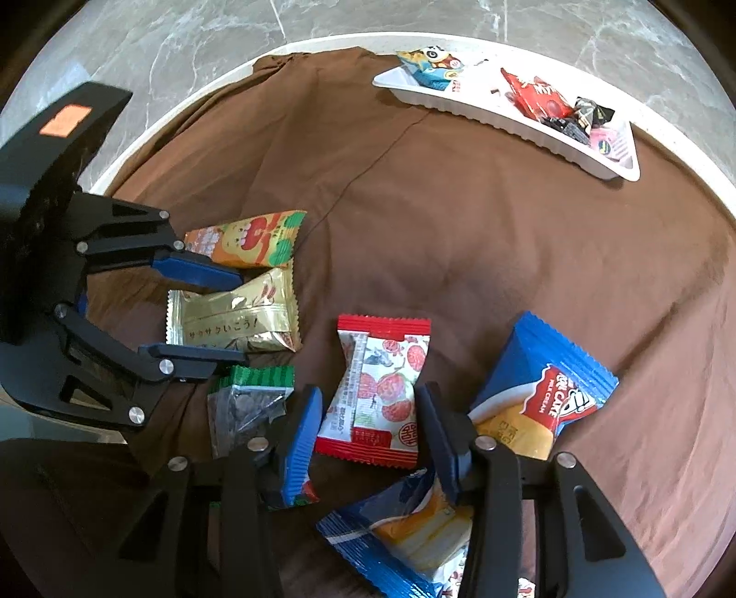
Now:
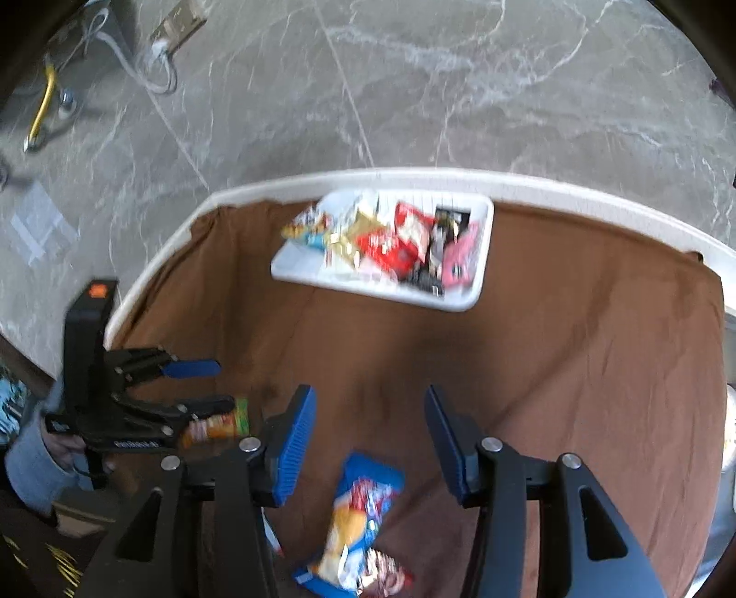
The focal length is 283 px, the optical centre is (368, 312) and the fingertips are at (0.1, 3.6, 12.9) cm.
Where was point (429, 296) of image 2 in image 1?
[583, 145]
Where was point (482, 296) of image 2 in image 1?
[639, 178]
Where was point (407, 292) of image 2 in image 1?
[557, 133]
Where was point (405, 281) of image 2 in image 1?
[552, 127]
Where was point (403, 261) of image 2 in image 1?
[551, 109]
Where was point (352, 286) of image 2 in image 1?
[487, 112]
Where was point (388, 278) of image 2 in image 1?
[532, 120]
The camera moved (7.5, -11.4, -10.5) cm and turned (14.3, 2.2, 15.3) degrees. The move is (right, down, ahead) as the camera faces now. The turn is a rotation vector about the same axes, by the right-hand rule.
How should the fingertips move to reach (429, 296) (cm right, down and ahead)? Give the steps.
Match in image 1: (583, 145)
Lens distortion: too large to triangulate
Depth ≈ 28.8 cm
Right of the camera = (x - centre x) · depth / focal length = (429 - 368) · 28.8 / 283 = 6.2 cm
Down from the camera = (y - centre y) · depth / focal length = (296 - 312) · 28.8 / 283 = -1.6 cm
Offset = (right, down, depth) - fingertips = (6.2, -1.6, 28.8) - (0.1, 3.6, 12.9) = (6.1, -5.2, 15.9) cm
If I closed now, would that point be between the fingertips? no
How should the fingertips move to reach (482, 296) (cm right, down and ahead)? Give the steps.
Match in image 1: (639, 178)
Lens distortion: too large to triangulate
Depth ≈ 30.2 cm
Right of the camera ≈ 12.9 cm
Down from the camera ≈ -1.9 cm
Offset = (right, down, depth) - fingertips = (12.9, -1.9, 30.2) - (0.1, 3.6, 12.9) = (12.8, -5.5, 17.3) cm
If I closed now, would that point be between the fingertips? no
